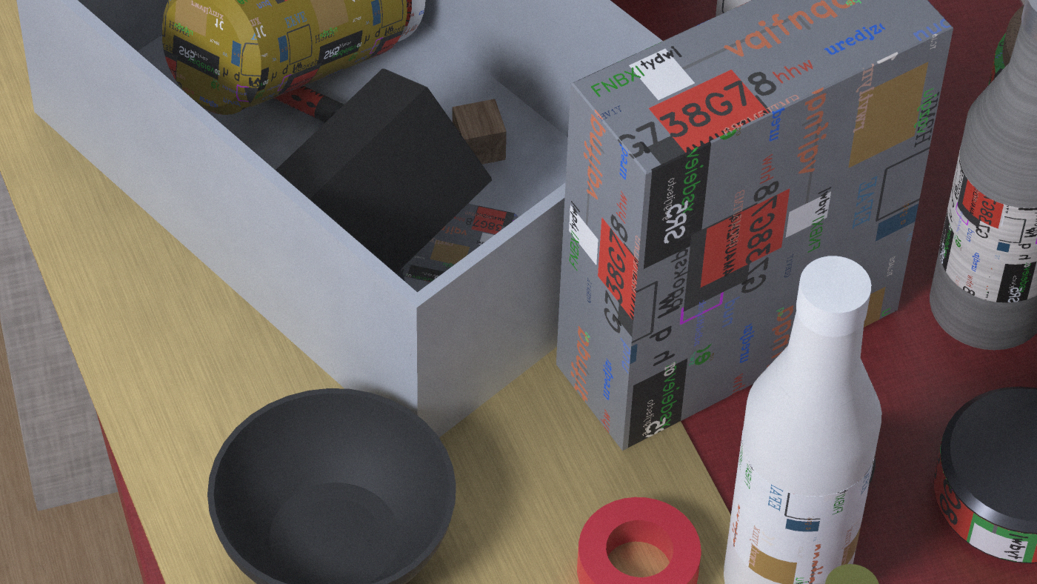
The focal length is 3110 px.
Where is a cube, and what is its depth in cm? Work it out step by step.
Position in the image: (482, 130)
Edges: (474, 103), (486, 163)
Size in pixels = √((486 - 474)² + (163 - 103)²) = 61 px
Actual size ≈ 3.2 cm
Depth = focal length × actual size / size in pixels = 3110 × 3.2 / 61 = 163.1 cm
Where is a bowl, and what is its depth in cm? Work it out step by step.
Position in the image: (332, 490)
Edges: (208, 486), (455, 486)
Size in pixels = 455 - 208 = 247 px
Actual size ≈ 11.6 cm
Depth = focal length × actual size / size in pixels = 3110 × 11.6 / 247 = 146.1 cm
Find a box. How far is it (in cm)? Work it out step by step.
Position in the image: (388, 168)
Edges: (336, 113), (445, 225)
Size in pixels = √((445 - 336)² + (225 - 113)²) = 156 px
Actual size ≈ 7.7 cm
Depth = focal length × actual size / size in pixels = 3110 × 7.7 / 156 = 153.5 cm
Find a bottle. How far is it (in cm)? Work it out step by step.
Position in the image: (807, 439)
Edges: (745, 414), (879, 434)
Size in pixels = √((879 - 745)² + (434 - 414)²) = 135 px
Actual size ≈ 5.9 cm
Depth = focal length × actual size / size in pixels = 3110 × 5.9 / 135 = 135.9 cm
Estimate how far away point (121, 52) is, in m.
1.520
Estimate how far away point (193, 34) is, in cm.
157.4
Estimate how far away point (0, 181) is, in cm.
221.9
